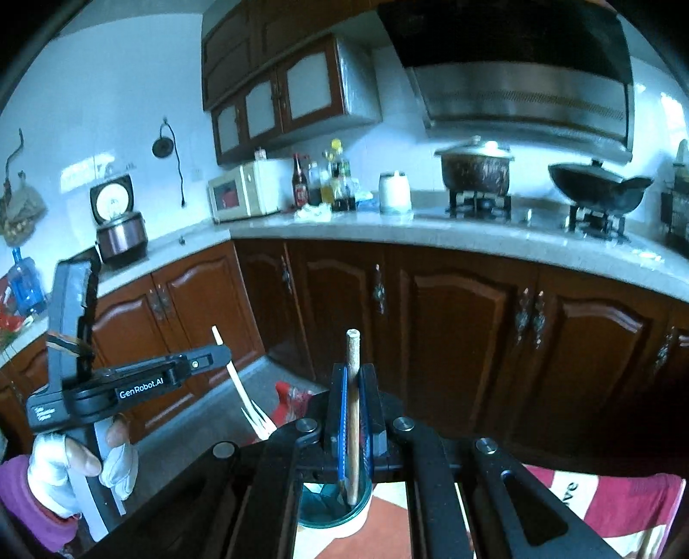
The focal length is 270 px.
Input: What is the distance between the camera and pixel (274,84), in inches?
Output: 35.6 inches.
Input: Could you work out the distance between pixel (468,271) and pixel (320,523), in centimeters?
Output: 56.6 centimeters.
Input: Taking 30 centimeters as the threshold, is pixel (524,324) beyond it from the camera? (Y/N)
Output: Y.
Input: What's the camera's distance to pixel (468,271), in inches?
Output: 22.5 inches.
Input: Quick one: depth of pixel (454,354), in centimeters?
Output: 69.4 centimeters.
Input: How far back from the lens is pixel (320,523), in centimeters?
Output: 21.0 centimeters.
